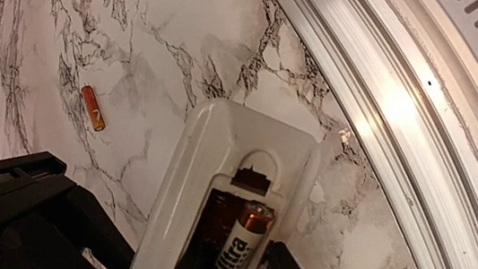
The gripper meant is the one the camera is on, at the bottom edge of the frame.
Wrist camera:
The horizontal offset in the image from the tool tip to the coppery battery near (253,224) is five millimetres to the right.
